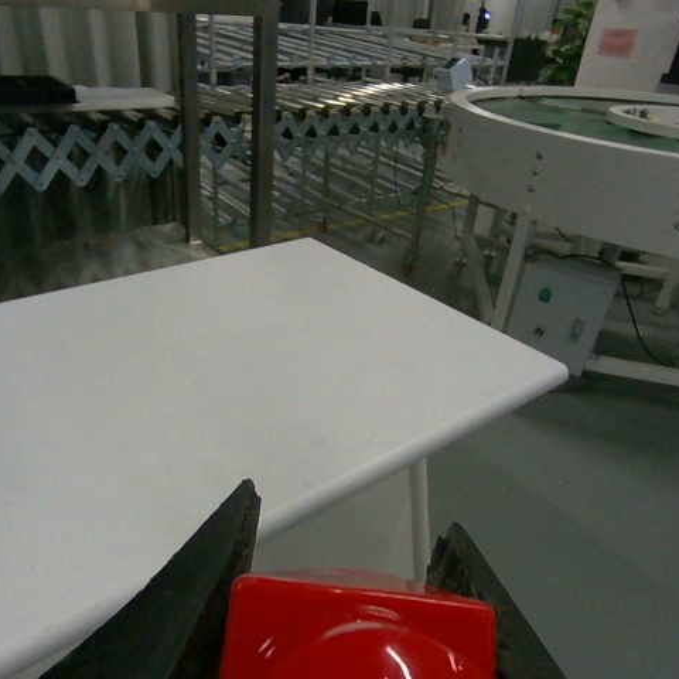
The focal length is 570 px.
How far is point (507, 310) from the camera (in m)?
1.757
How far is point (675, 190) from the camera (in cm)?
135.1
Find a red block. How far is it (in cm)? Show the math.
Location: (358, 630)
Endpoints: (227, 626), (495, 626)
Size in the image = 495 − 227 = 268 px
Actual size ≈ 3.2 cm
Distance from the camera = focal length × actual size / size in the image = 570 × 3.2 / 268 = 6.8 cm
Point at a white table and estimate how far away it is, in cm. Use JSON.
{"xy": [89, 425], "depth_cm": 51.7}
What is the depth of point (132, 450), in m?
0.489
